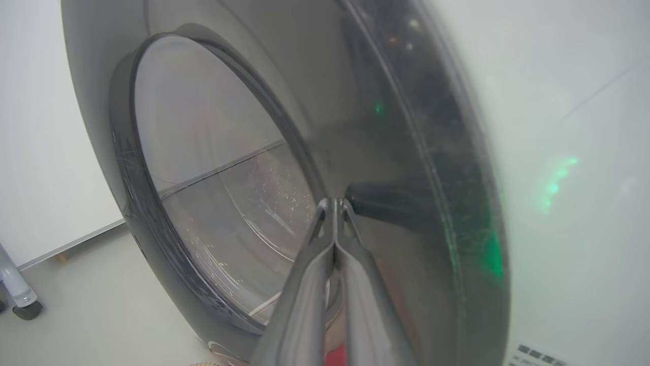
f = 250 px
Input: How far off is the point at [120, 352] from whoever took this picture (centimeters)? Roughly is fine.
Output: About 55 cm
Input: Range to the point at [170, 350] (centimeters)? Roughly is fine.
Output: About 55 cm
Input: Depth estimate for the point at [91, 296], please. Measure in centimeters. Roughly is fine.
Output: About 69 cm
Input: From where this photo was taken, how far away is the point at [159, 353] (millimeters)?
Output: About 547 mm
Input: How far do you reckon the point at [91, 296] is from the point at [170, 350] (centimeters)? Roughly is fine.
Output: About 36 cm
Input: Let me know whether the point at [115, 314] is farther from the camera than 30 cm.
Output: Yep
